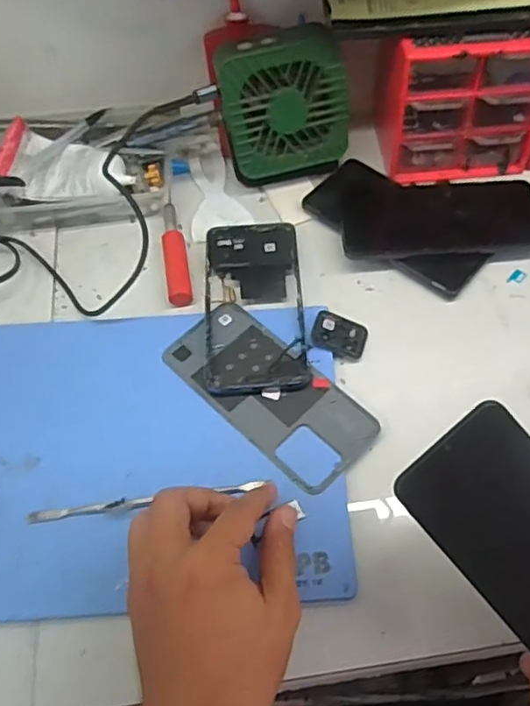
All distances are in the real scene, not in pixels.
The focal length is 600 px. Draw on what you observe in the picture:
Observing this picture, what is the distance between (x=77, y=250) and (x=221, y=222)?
0.406 feet

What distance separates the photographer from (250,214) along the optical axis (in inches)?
20.96

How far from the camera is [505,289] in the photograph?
473 millimetres

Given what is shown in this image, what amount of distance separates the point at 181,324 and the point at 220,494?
0.156 metres

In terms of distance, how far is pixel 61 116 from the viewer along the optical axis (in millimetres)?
553

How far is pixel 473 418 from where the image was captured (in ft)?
1.006

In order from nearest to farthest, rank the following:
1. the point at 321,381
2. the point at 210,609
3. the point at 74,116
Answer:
the point at 210,609, the point at 321,381, the point at 74,116

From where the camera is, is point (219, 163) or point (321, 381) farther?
point (219, 163)

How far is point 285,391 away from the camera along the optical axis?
42.7 cm

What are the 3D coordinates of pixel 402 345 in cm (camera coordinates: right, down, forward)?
(10.6, -0.5, 45.3)

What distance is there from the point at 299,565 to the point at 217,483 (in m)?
0.078

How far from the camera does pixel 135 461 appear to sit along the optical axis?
41.7 centimetres

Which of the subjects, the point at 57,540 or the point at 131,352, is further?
the point at 131,352

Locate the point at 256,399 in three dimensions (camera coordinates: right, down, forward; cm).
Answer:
(-0.6, 3.5, 42.9)

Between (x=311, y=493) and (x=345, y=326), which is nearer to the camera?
(x=311, y=493)

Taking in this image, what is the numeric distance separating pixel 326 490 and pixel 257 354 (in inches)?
4.62

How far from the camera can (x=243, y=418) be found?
42.3cm

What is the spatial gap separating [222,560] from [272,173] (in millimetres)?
345

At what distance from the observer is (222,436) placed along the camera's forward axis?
418 millimetres

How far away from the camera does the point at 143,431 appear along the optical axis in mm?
429

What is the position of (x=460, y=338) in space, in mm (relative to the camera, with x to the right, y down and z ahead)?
(150, -10, 451)

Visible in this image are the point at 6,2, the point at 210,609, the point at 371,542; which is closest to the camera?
the point at 210,609

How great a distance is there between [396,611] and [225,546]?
0.130 meters
